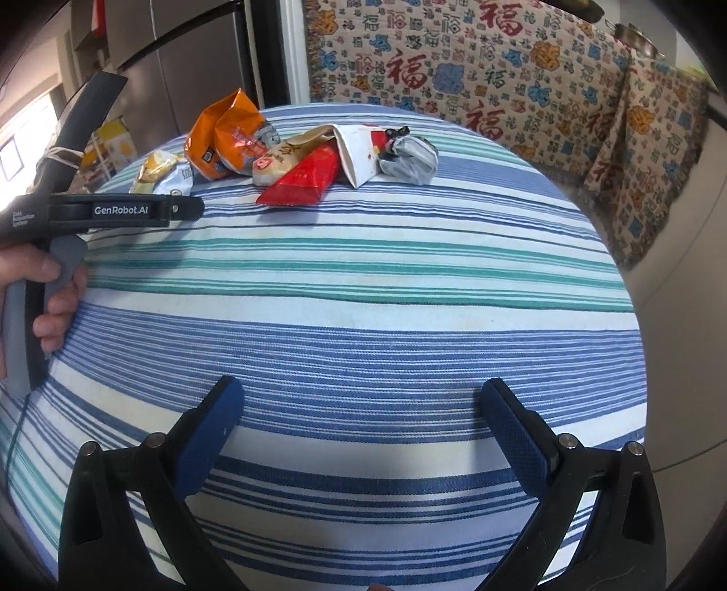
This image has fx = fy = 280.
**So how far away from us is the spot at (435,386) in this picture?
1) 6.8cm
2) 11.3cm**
2) 11.3cm

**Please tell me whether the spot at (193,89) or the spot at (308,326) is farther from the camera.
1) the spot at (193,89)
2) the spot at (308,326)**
1) the spot at (193,89)

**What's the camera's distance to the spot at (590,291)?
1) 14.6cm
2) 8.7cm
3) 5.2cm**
1) 14.6cm

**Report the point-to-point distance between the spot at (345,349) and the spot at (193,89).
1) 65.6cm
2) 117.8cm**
2) 117.8cm

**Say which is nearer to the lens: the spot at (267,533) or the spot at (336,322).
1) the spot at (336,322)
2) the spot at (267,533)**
2) the spot at (267,533)

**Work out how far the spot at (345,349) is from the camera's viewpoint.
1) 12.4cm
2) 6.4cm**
1) 12.4cm

